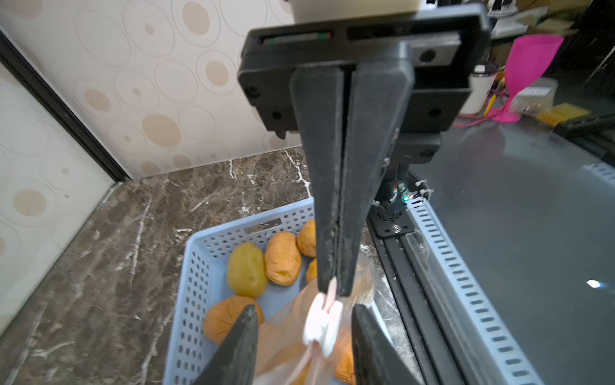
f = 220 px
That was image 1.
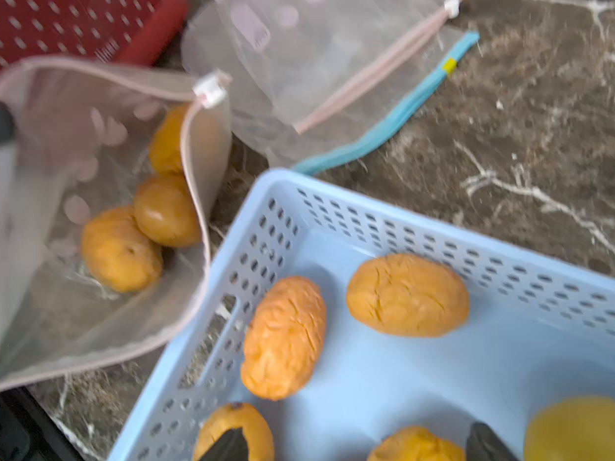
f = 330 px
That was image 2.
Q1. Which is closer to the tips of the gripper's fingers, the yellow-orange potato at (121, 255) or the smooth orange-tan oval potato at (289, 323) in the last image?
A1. The smooth orange-tan oval potato

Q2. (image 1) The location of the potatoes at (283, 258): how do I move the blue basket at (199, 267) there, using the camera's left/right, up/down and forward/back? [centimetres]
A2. 14.5 centimetres to the right / 1.8 centimetres up / 1.5 centimetres back

